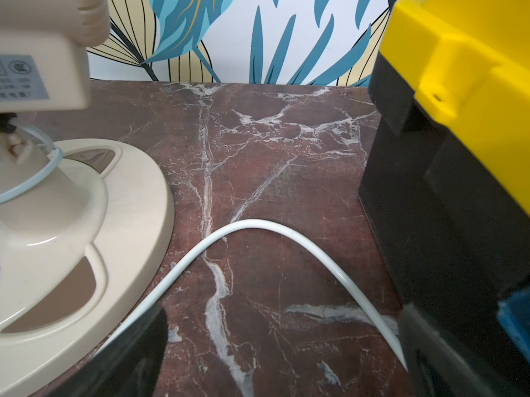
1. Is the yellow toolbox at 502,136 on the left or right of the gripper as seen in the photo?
Right
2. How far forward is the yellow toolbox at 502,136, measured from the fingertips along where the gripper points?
0.016 m
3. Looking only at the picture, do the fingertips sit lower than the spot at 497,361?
No
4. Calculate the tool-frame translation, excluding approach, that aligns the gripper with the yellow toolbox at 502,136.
0.073 m to the right, then 0.064 m up
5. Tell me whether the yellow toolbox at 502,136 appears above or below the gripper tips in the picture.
Above
